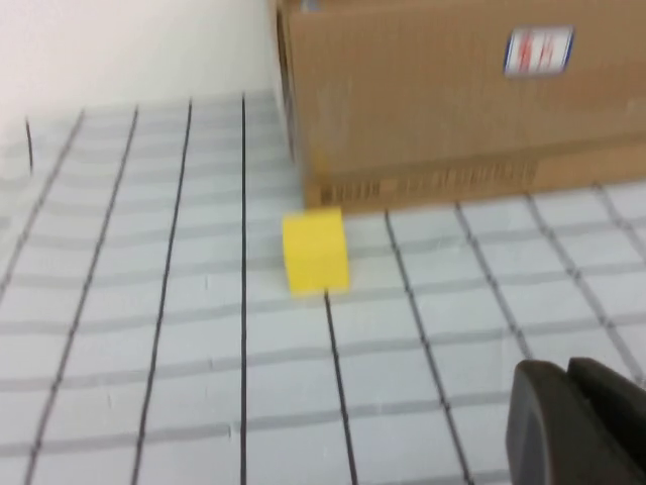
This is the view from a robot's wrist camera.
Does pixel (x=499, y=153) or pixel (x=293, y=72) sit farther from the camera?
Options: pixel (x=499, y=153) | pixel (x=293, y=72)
pixel (x=499, y=153)
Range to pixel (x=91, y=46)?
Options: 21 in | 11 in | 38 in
21 in
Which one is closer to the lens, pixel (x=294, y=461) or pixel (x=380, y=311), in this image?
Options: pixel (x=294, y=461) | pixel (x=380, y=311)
pixel (x=294, y=461)
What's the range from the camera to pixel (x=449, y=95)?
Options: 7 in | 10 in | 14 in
14 in
